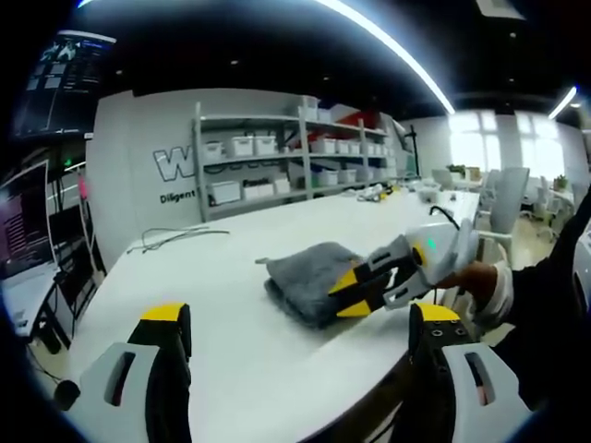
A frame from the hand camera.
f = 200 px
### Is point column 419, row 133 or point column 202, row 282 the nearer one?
The nearer one is point column 202, row 282.

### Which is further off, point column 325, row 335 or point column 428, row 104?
My answer is point column 428, row 104.

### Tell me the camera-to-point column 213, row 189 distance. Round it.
Point column 213, row 189 sits about 2.3 metres away.

